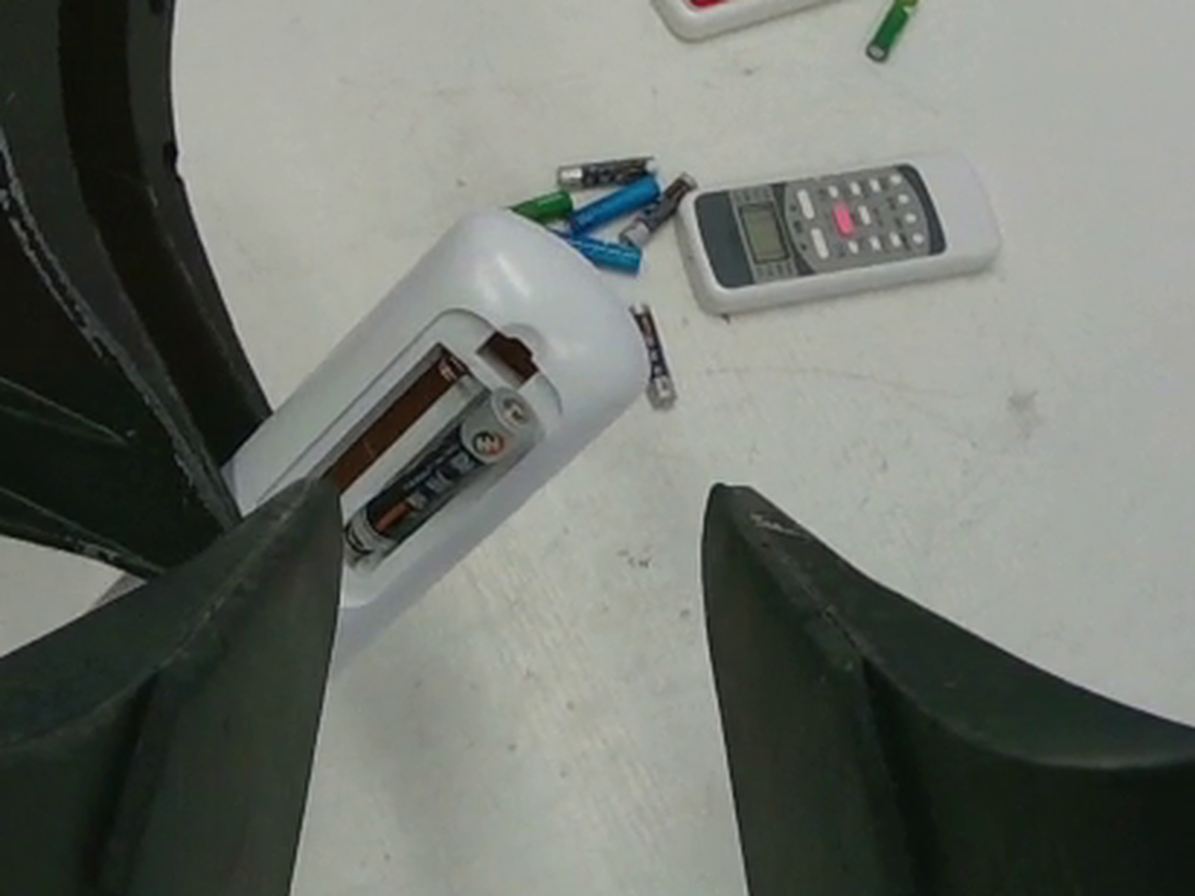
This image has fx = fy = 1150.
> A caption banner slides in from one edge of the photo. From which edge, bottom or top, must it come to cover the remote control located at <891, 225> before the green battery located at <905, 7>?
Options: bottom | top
bottom
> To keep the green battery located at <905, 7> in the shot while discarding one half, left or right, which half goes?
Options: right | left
left
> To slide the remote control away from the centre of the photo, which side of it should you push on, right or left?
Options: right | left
left
